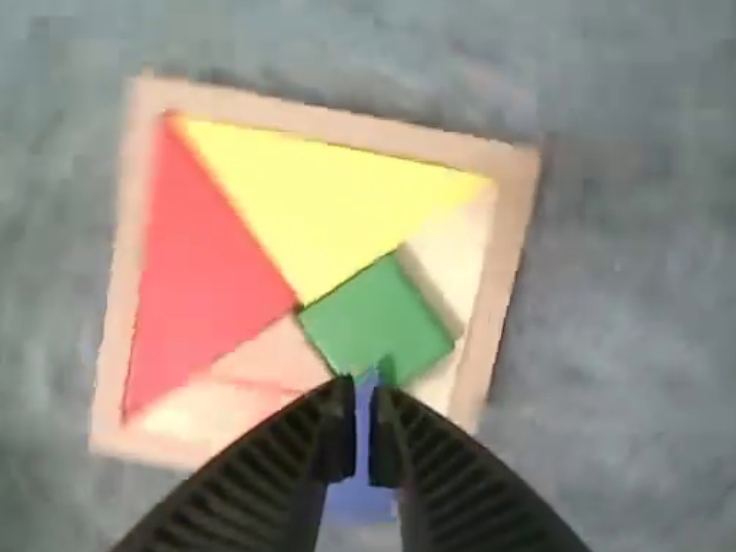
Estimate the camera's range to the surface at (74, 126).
From the look of it, the surface at (74, 126) is 0.215 metres from the camera.
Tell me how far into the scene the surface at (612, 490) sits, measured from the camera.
The distance between the lens and the surface at (612, 490) is 0.211 metres.
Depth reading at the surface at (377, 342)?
The range from the camera to the surface at (377, 342) is 0.200 metres.
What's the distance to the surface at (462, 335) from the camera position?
The depth of the surface at (462, 335) is 0.204 metres.
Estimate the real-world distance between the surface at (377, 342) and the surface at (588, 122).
The direct distance between the surface at (377, 342) and the surface at (588, 122) works out to 0.092 metres.
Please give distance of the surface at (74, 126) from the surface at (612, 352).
The distance of the surface at (74, 126) from the surface at (612, 352) is about 0.185 metres.
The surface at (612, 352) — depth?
In this image, the depth of the surface at (612, 352) is roughly 0.205 metres.
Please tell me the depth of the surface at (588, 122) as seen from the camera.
The surface at (588, 122) is at a depth of 0.196 metres.
